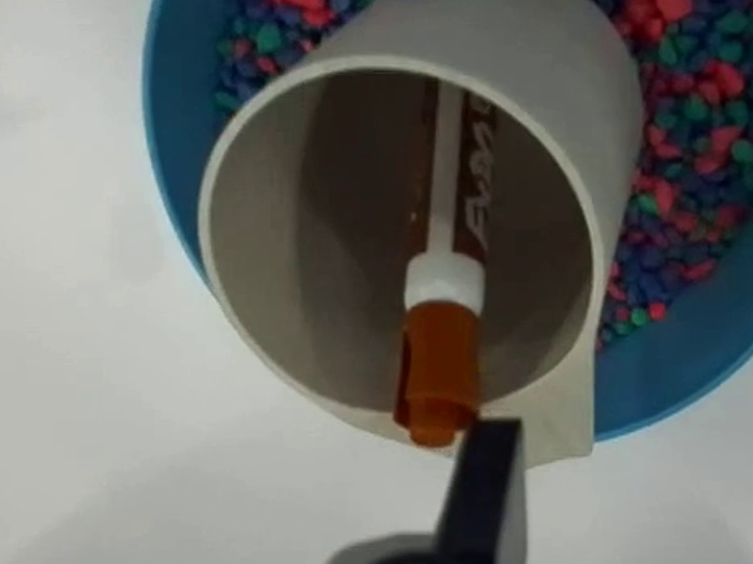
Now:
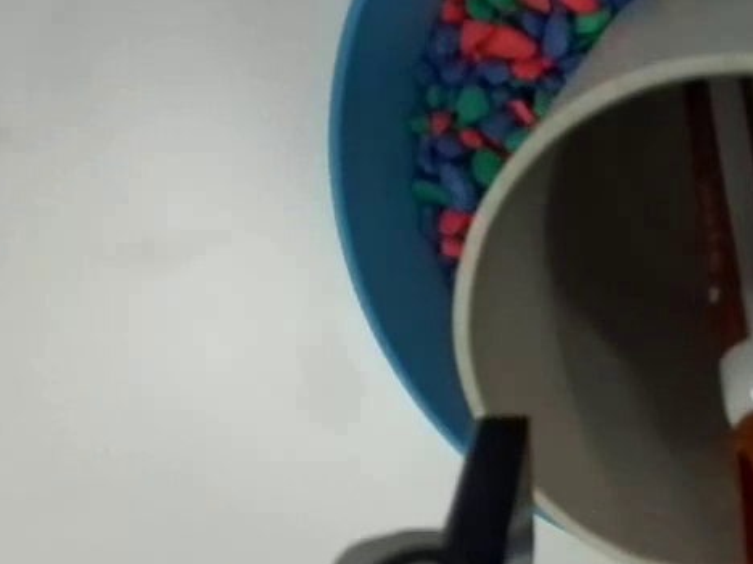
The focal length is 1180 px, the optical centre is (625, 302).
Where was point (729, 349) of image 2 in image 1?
[413, 258]
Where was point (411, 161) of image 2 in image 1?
[214, 75]
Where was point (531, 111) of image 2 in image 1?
[308, 54]
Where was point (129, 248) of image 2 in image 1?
out of view
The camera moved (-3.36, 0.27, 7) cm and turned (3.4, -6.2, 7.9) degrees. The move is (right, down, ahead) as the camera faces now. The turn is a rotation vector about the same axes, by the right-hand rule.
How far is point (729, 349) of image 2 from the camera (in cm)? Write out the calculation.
In image 1: (413, 258)
Lens distortion: small
Without the rotation = (413, 258) rotated by (-3.4, 6.2, -7.9) degrees = (543, 348)
Disparity in x = 543 - 729 = -186 px
Pixels from centre = 543 - 625 = -82 px
Depth = (focal length * move right - pixels from centre * move ahead) / disparity = (1180 * (-3.36) - (-82) * 7) / (-186) = (-3964.8 - (-574)) / (-186) = -3390.8 / (-186) = 18.2 cm
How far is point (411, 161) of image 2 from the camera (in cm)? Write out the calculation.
In image 1: (214, 75)
Lens distortion: small
Without the rotation = (214, 75) rotated by (-3.4, 6.2, -7.9) degrees = (334, 200)
Disparity in x = 334 - 411 = -77 px
Pixels from centre = 334 - 625 = -291 px
Depth = (focal length * move right - pixels from centre * move ahead) / disparity = (1180 * (-3.36) - (-291) * 7) / (-77) = (-3964.8 - (-2037)) / (-77) = -1927.8 / (-77) = 25.0 cm
